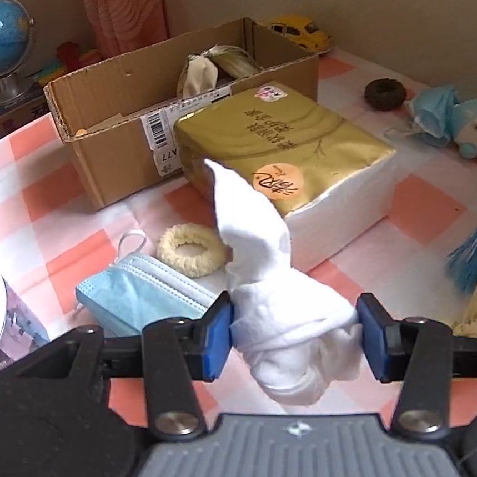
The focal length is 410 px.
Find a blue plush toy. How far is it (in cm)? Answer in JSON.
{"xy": [470, 119], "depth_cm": 32.1}
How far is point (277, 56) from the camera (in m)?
0.399
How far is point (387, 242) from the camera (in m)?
0.276
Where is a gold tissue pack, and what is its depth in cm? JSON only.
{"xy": [286, 157], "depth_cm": 24.8}
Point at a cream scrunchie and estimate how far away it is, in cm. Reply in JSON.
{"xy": [192, 250], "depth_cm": 27.4}
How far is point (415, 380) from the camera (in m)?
0.074
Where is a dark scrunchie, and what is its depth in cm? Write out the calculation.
Location: (385, 91)
Edge pixels: (363, 94), (407, 94)
Apparent size = 407 - 363 = 44 px
True size ≈ 4.4 cm
Distance from the camera = focal length * true size / apparent size = 410 * 4.4 / 44 = 41.0 cm
